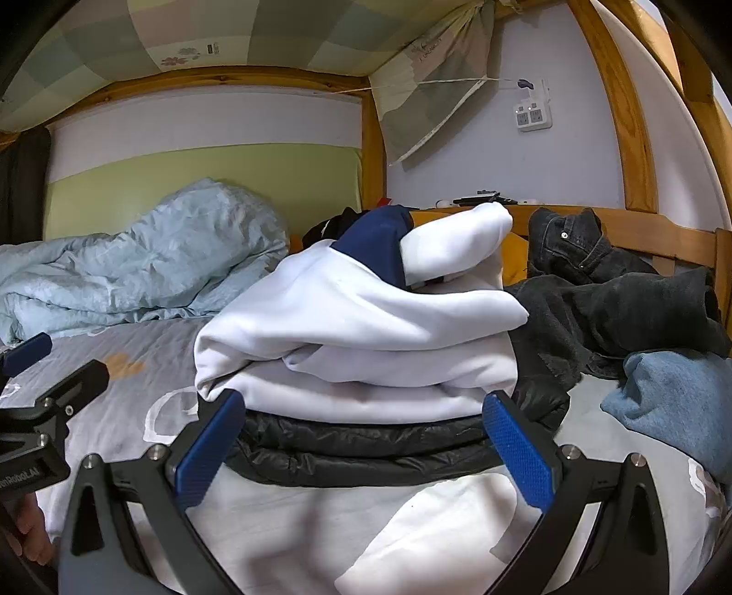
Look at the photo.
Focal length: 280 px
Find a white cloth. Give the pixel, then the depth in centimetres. (413,532), 10.7 cm
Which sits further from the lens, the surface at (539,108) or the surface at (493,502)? The surface at (539,108).
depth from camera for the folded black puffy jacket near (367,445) 14.1 cm.
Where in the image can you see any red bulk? Red bulk not found.
